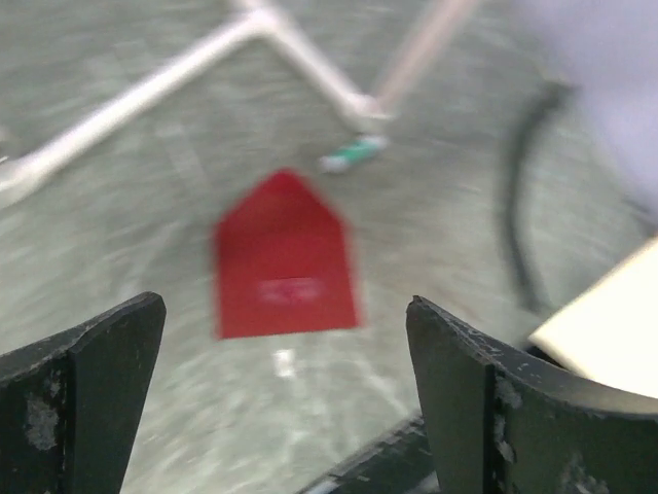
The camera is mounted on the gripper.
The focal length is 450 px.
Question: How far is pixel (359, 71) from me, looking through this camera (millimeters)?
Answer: 623mm

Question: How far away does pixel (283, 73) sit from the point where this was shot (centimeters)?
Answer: 58.1cm

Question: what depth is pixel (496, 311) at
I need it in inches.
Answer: 23.0in

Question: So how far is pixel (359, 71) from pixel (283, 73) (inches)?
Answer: 4.4in

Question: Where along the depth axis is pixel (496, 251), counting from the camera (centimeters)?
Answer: 60.9cm

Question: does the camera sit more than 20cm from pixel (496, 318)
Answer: yes

